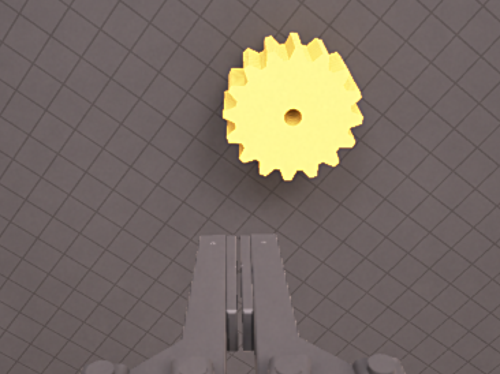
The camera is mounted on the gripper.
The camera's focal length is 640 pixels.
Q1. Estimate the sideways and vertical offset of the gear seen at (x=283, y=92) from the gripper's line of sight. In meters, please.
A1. right by 0.017 m and up by 0.006 m

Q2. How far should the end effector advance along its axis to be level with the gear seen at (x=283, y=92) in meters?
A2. 0.094 m

